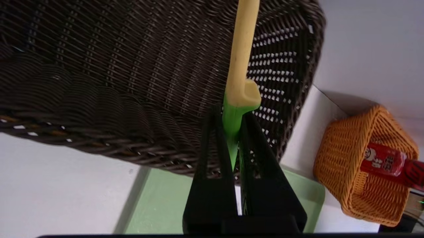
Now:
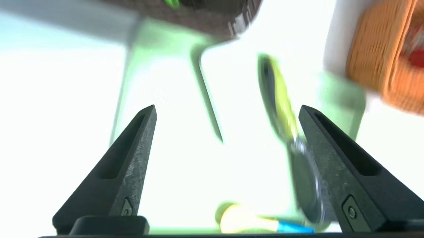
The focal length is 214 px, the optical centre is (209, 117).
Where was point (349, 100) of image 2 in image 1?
[312, 194]
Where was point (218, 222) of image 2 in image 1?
out of view
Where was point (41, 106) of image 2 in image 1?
[45, 213]
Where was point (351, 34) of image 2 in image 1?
[320, 139]
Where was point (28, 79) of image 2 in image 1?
[38, 185]
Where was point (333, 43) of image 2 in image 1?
[307, 147]
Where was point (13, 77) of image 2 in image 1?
[22, 184]
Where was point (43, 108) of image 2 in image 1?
[46, 215]
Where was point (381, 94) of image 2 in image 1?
[342, 203]
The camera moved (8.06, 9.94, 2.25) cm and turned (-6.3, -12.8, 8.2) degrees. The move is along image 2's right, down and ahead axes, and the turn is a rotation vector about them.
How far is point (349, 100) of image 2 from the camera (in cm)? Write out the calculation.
In image 1: (312, 194)
Lens distortion: small
Corrected for the turn = (312, 194) rotated by (6.3, 12.8, -8.2) degrees = (385, 157)
Parallax in y = 157 − 100 = 57 px
Pixels from centre = 157 − 117 = 40 px
Depth = (focal length × move down − pixels from centre × move ahead) / parallax = (214 × 9.94 − 40 × 2.25) / 57 = (2127.16 − 90) / 57 = 2037.16 / 57 = 35.7 cm
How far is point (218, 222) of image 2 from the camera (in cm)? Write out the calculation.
In image 1: out of view, so can't triangulate
Depth ≈ 31.4 cm
